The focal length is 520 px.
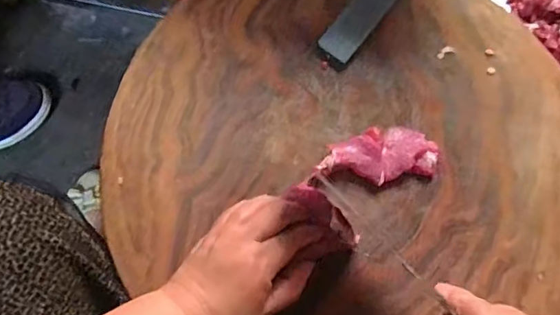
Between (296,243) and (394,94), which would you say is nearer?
(296,243)

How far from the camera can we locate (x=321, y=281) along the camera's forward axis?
469mm

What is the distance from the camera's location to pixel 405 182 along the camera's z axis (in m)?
0.500

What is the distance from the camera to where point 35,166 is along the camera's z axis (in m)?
0.878

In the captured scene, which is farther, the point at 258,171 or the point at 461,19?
the point at 461,19

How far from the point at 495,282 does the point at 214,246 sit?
25.1 cm

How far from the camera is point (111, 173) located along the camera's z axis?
482 millimetres

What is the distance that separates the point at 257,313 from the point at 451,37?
1.118ft

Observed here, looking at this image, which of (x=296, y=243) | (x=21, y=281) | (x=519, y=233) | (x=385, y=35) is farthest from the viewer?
(x=385, y=35)

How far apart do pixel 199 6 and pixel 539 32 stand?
431 millimetres

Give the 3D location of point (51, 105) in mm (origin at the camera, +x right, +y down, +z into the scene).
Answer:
(-394, -90, 884)

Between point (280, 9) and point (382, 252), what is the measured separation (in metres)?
0.264

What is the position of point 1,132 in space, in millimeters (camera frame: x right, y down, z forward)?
(-467, -41, 856)

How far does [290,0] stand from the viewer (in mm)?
542

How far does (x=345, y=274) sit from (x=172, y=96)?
9.25 inches

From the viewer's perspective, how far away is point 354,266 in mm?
474

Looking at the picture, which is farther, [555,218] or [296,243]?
[555,218]

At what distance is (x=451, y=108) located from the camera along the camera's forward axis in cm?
52.2

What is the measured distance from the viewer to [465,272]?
18.81 inches

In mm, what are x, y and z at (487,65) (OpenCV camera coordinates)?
(210, -94, 535)

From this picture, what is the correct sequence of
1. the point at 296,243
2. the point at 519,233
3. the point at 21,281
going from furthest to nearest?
the point at 519,233, the point at 296,243, the point at 21,281

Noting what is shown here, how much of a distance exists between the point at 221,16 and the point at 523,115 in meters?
0.317

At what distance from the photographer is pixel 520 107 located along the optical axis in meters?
0.523
